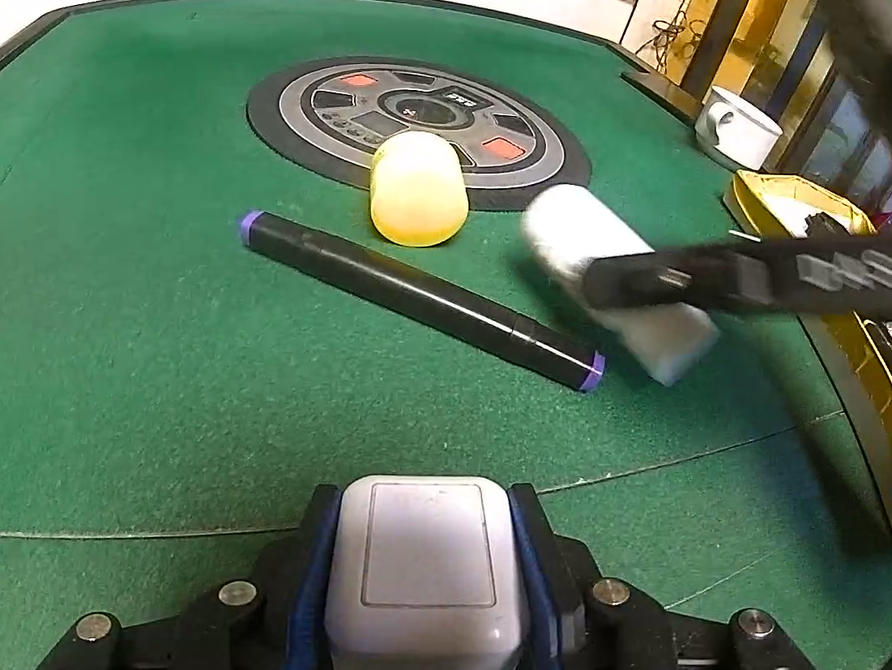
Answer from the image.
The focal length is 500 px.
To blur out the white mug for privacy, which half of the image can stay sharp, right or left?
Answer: Left.
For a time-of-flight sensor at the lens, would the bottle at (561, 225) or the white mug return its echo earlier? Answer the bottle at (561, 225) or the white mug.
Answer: The bottle.
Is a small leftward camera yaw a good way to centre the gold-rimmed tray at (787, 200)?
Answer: No.
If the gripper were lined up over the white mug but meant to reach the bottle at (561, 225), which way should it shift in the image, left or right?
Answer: Left.
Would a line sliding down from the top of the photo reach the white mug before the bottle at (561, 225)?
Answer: Yes.
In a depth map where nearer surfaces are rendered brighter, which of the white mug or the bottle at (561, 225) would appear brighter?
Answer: The bottle.
